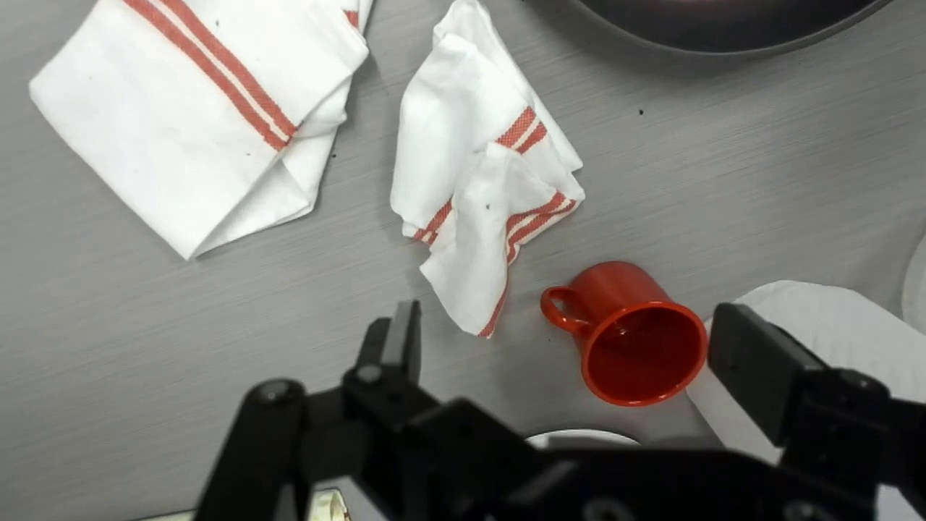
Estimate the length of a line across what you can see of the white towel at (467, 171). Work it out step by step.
Physical span ≈ 12.5 cm
Edge pixels: (400, 214), (552, 118)
Apparent span = √((552 - 400)² + (214 - 118)²) = 180 px
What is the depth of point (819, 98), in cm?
37.9
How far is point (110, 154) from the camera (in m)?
0.356
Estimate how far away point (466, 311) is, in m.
0.372
